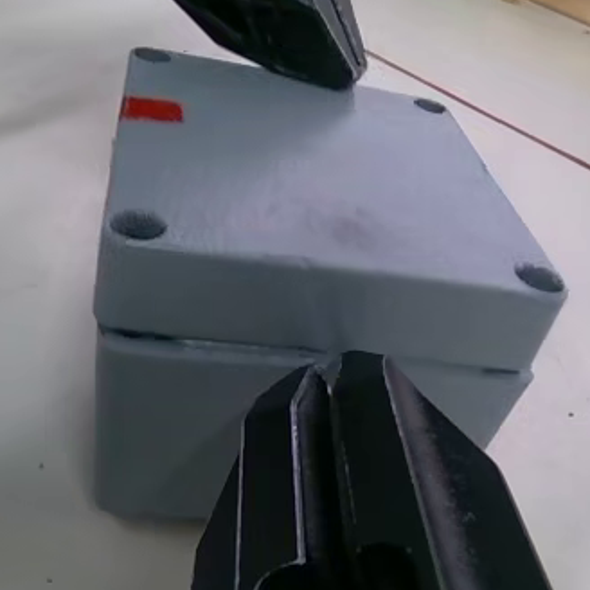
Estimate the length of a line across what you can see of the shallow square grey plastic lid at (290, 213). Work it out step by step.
Physical size ≈ 6.6 cm
Edges: (110, 186), (542, 251)
Size in the image = √((542 − 110)² + (251 − 186)²) = 437 px
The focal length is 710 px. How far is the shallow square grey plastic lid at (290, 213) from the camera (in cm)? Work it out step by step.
Distance from the camera = focal length × physical size / size in the image = 710 × 6.6 / 437 = 10.7 cm
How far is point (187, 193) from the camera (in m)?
0.098
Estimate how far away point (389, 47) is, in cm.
33.8
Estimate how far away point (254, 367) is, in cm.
9.8
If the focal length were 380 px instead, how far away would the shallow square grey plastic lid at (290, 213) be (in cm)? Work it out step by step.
Distance from the camera = focal length × physical size / size in the image = 380 × 6.6 / 437 = 5.7 cm
